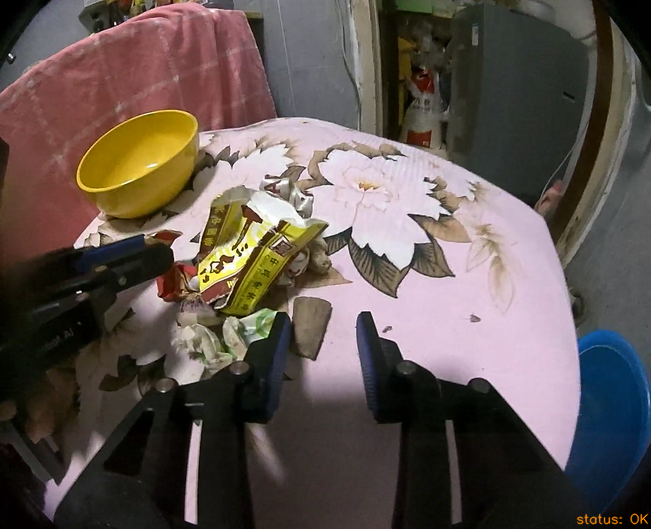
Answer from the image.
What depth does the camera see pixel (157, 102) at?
Roughly 243 millimetres
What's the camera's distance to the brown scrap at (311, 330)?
Roughly 123 millimetres
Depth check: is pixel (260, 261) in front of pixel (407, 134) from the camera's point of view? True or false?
True
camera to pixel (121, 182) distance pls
Roughly 213 millimetres
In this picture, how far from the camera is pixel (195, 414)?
Roughly 63 millimetres
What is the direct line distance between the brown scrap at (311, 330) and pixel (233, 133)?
Roughly 258 millimetres
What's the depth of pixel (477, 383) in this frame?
Roughly 64 millimetres
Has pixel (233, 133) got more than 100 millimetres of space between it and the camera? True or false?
True
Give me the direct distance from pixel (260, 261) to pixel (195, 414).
Roughly 76 millimetres
